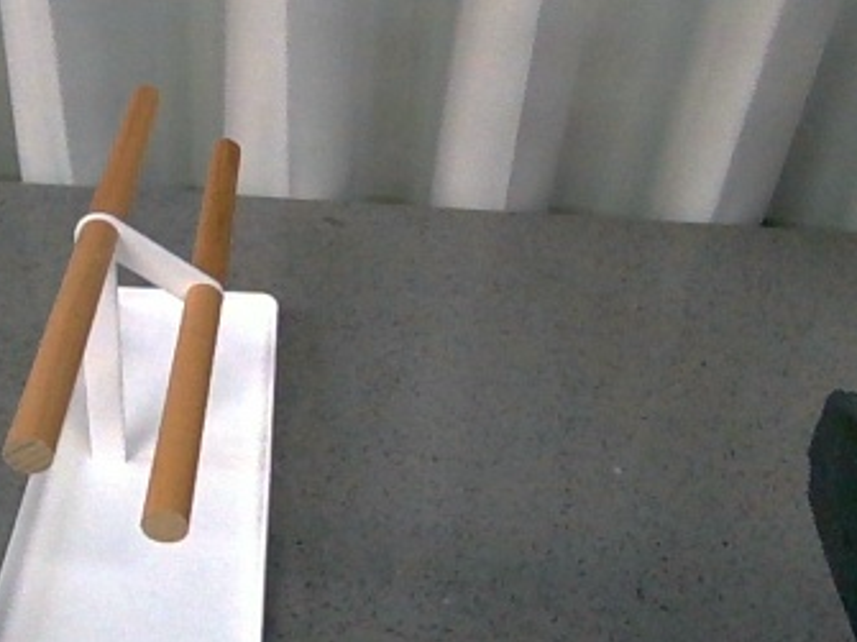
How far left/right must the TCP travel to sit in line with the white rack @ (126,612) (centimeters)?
7.5 cm to the left
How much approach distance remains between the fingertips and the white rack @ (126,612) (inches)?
Around 7.8 in
